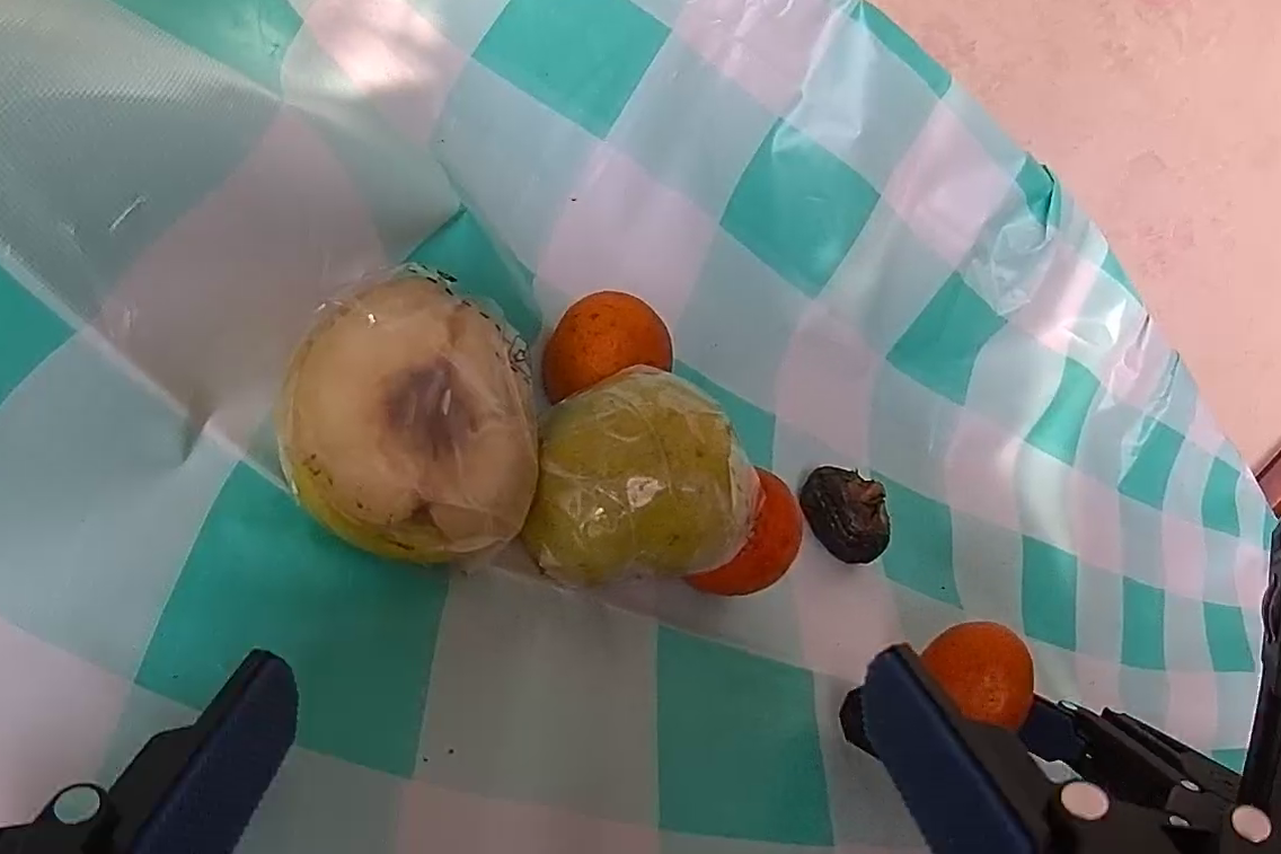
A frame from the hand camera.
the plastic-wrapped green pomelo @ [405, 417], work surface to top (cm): 4.3
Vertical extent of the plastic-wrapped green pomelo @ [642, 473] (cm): 4.4
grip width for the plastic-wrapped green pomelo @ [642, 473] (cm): 5.2
